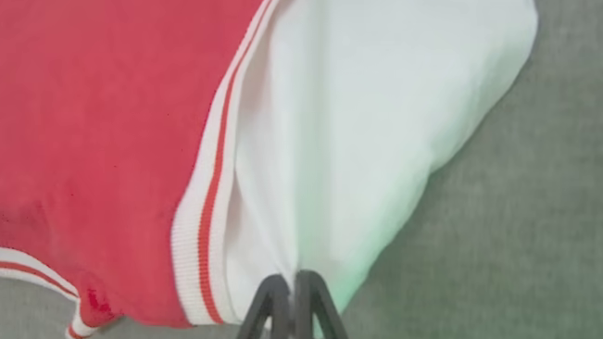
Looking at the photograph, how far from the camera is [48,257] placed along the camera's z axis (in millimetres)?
204

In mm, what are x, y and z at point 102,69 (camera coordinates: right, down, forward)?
(-101, -50, 229)

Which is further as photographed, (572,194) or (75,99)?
(75,99)

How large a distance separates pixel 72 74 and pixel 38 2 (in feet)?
0.232

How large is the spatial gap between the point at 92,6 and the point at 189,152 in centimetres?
12.2

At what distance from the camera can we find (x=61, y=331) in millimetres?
212

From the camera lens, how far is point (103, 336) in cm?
20.4

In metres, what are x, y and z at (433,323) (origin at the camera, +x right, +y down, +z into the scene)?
(0.046, 0.054, 0.158)

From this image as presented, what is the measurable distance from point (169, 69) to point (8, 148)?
0.314 ft

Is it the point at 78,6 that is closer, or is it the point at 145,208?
the point at 145,208

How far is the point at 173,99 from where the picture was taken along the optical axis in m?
0.206

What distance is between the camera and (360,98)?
0.160 metres

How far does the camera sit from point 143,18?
23.2cm

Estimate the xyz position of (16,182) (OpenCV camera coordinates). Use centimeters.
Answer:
(-13.8, 0.6, 21.2)

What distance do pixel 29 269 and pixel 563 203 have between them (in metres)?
0.234

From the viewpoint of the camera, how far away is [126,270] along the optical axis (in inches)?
6.83

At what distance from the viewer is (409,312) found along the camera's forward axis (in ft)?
0.530

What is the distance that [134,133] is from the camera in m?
0.205

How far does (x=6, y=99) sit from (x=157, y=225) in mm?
140

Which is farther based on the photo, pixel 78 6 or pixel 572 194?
pixel 78 6

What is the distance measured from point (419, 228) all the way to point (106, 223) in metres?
0.127
